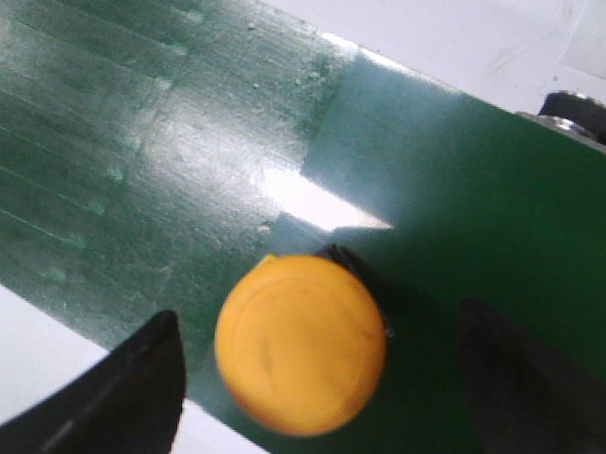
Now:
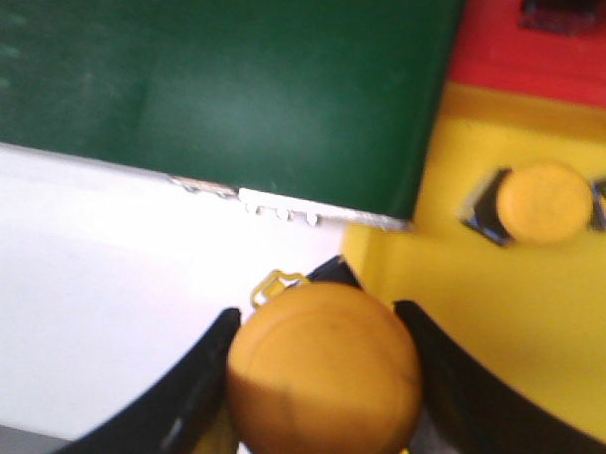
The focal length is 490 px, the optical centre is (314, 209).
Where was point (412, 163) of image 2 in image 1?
out of view
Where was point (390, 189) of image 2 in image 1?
out of view
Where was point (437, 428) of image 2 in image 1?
on the gripper
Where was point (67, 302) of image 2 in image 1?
out of view
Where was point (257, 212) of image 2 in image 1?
out of view
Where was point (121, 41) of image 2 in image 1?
hidden
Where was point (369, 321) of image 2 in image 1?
moved
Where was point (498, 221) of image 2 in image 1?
out of view
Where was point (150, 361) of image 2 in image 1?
out of view
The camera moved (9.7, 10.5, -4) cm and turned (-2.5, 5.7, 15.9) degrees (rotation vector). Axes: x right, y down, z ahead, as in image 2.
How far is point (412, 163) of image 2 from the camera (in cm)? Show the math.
In image 1: out of view, so can't triangulate
Depth by eye ~ 21.7 cm
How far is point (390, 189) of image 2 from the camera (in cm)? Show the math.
In image 1: out of view, so can't triangulate
Depth by eye ~ 21.6 cm
